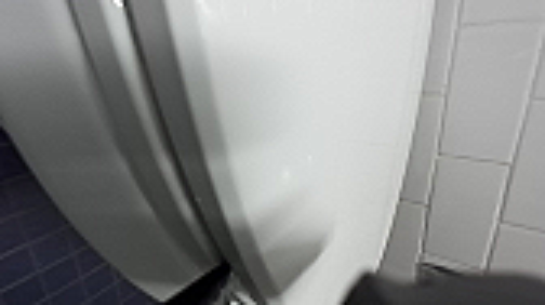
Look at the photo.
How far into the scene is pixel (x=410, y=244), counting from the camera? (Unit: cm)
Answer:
Pixel (x=410, y=244) sits about 44.5 cm away.
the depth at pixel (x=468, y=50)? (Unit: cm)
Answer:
It's about 34.7 cm away.
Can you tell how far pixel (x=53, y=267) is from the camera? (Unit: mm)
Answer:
It's 462 mm away.
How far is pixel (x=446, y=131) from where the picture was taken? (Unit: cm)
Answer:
The depth is 38.2 cm.
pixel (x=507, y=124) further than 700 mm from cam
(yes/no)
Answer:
No
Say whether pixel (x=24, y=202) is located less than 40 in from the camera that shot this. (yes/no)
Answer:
Yes
